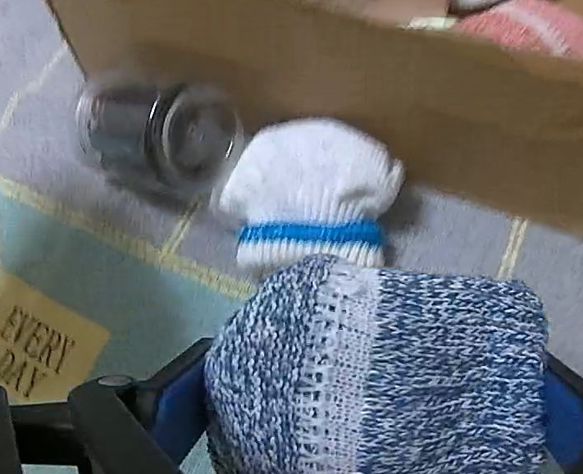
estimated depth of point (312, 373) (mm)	112
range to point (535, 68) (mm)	183
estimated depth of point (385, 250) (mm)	267
